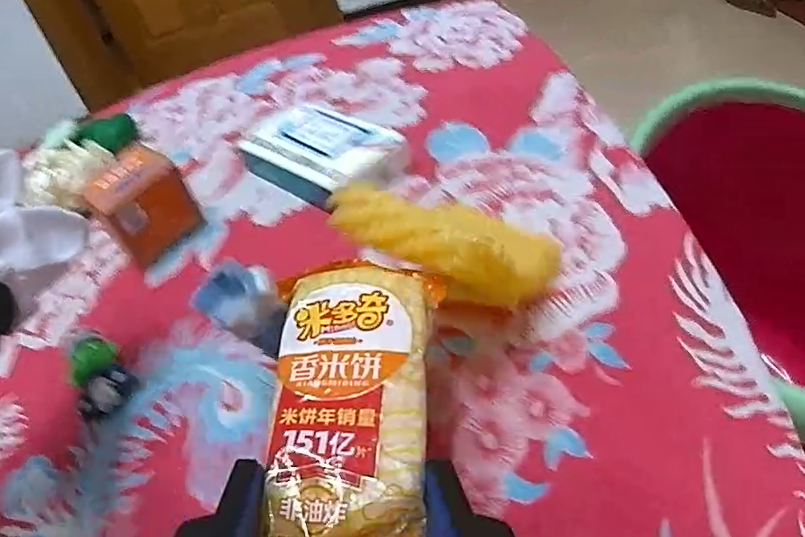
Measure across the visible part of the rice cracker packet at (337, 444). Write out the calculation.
Physical span ≈ 3.3 cm
Opposite edges: (270, 437), (423, 454)
Span in the image = √((423 − 270)² + (454 − 437)²) = 154 px
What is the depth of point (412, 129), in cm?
28.3
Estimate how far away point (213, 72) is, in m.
0.433
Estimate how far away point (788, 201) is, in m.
0.277
